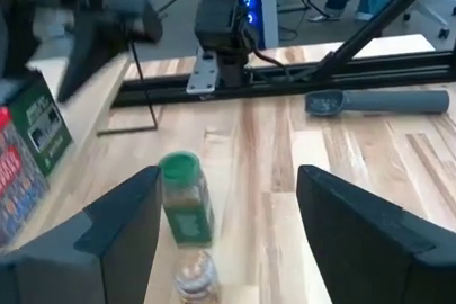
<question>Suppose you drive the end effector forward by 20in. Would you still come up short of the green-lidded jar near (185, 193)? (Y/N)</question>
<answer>N</answer>
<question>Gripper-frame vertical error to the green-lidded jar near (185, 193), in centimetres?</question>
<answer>13.3cm down</answer>
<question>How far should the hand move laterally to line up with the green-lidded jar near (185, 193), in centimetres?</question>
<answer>2.7cm to the left</answer>
